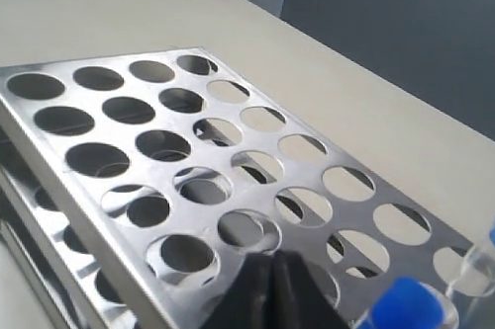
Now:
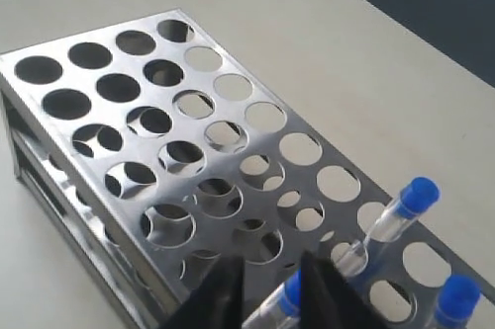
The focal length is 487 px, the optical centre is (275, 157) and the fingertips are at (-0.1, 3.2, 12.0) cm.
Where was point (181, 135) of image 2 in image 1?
[203, 162]
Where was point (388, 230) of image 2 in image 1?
[476, 281]
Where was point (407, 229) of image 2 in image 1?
out of view
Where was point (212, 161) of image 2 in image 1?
[241, 191]
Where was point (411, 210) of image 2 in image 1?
out of view
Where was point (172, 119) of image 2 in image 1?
[192, 144]
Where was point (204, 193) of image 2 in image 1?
[230, 232]
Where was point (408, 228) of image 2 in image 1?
out of view
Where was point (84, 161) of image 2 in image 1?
[88, 190]
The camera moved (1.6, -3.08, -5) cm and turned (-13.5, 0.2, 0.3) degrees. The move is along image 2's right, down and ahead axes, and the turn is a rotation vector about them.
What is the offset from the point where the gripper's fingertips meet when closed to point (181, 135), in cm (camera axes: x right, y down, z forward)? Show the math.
Match in image 1: (203, 162)
Lens distortion: small
Without the rotation = (203, 162) rotated by (13.5, -0.2, -0.3) degrees = (199, 46)
Shift in y = 46 - 135 = -89 px
Pixels from centre = 46 - 157 = -111 px
Depth = (focal length · move down - pixels from centre · move ahead) / shift = (487 · (-3.08) - (-111) · (-5)) / (-89) = (-1499.96 - 555) / (-89) = -2054.96 / (-89) = 23.1 cm
Right of the camera = (x - centre x) · depth / focal length = (181 - 275) · 23.1 / 487 = -4.5 cm
Down from the camera = (y - centre y) · depth / focal length = (135 - 157) · 23.1 / 487 = -1.0 cm
From the fingertips = (right, down, depth) - fingertips = (-4.5, -1.0, 23.1) - (-0.1, 3.2, 12.0) = (-4.4, -4.2, 11.1) cm
If I closed now, would that point be between the fingertips? no
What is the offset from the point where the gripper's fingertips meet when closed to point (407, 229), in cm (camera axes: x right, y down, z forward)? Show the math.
Match in image 1: out of view, so can't triangulate
Depth by eye ≈ 21.9 cm
Right of the camera = (x - centre x) · depth / focal length = (407 - 275) · 21.9 / 487 = 5.9 cm
Down from the camera = (y - centre y) · depth / focal length = (229 - 157) · 21.9 / 487 = 3.2 cm
From the fingertips = (right, down, depth) - fingertips = (5.9, 3.2, 21.9) - (-0.1, 3.2, 12.0) = (6.0, 0.0, 9.9) cm
If I closed now, would that point be between the fingertips? no
